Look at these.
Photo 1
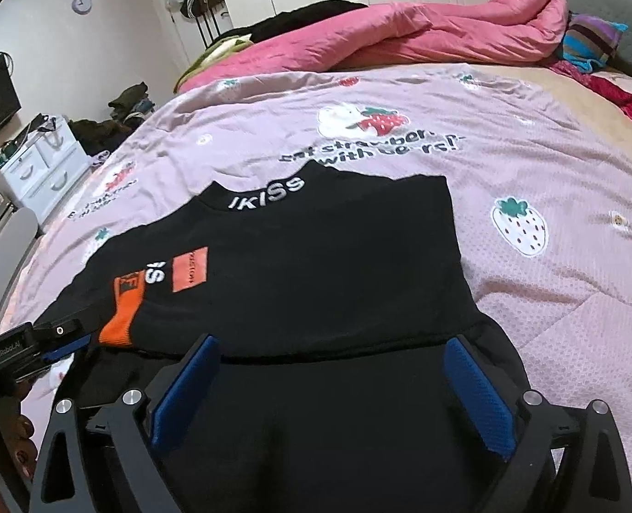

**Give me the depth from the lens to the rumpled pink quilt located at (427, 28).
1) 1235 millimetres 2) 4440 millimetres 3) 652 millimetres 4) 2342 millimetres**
3

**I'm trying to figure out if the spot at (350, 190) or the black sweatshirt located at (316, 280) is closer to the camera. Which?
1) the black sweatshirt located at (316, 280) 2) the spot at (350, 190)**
1

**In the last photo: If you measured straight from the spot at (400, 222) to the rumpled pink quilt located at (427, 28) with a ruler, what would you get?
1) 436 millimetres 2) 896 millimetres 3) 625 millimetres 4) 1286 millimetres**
2

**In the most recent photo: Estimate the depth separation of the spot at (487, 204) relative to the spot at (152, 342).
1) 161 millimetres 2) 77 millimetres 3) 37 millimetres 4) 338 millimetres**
3

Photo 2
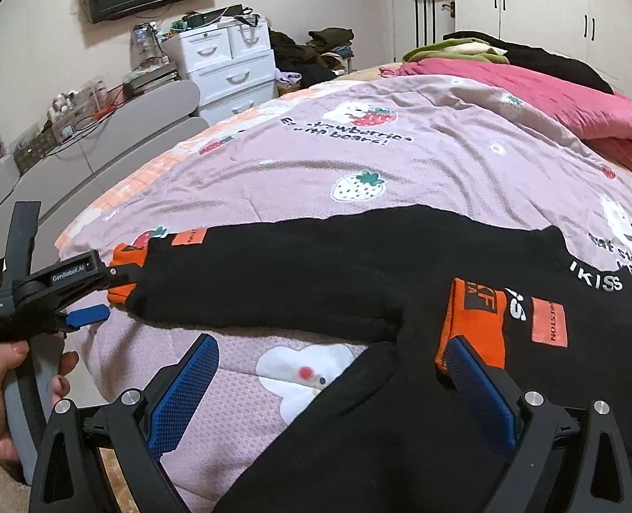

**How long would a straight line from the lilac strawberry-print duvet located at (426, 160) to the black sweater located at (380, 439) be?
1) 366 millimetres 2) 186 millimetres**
1

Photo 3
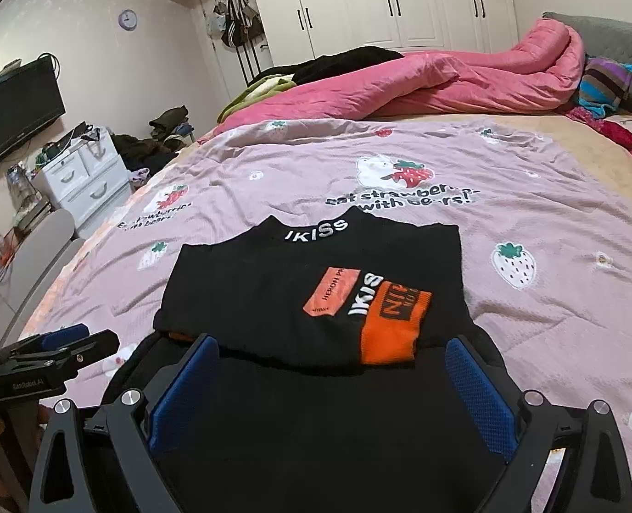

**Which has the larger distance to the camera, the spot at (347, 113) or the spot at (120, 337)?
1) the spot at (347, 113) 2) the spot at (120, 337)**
1

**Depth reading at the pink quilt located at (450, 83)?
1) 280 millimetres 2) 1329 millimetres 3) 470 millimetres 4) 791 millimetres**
4

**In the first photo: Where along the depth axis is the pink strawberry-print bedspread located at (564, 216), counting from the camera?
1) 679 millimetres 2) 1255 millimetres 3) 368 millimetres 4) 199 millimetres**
4

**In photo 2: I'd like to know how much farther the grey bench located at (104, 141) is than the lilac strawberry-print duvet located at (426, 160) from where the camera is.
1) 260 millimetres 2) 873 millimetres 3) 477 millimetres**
3

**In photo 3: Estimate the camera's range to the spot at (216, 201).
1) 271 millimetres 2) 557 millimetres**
2

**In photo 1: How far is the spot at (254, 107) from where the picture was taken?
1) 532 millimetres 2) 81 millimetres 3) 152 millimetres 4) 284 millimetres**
1

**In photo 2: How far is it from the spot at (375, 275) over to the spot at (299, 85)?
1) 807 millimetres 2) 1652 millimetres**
2

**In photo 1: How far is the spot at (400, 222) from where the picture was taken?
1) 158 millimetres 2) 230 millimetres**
2

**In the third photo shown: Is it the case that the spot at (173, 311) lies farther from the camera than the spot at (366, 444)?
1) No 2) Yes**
2

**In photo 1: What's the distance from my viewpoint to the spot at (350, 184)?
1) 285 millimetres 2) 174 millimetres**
1

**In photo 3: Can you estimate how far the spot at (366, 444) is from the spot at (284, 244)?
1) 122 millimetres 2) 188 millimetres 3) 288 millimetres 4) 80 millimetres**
3

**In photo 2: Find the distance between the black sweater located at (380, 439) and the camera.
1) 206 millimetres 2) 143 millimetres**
2

